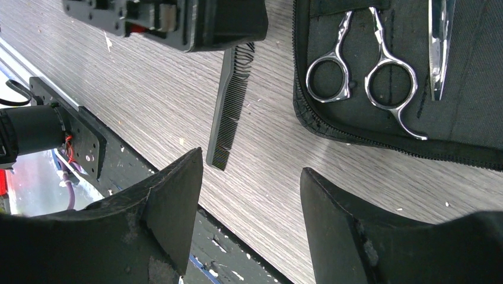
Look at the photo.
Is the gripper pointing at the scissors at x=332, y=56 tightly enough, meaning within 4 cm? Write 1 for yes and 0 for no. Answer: 0
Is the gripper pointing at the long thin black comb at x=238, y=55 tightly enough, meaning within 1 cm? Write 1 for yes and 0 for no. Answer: 0
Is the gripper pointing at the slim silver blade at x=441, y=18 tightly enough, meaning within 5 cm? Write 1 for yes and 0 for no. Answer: 0
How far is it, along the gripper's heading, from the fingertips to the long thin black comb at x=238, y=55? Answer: Around 9.0 cm to go.
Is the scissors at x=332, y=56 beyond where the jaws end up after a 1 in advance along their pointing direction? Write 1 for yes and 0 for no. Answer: 1
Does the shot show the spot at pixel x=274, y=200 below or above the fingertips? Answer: In the shot, the spot at pixel x=274, y=200 is below the fingertips.
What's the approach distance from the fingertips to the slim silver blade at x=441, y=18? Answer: I'd say 3.8 cm.
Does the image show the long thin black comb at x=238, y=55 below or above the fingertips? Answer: The long thin black comb at x=238, y=55 appears above the fingertips in the image.
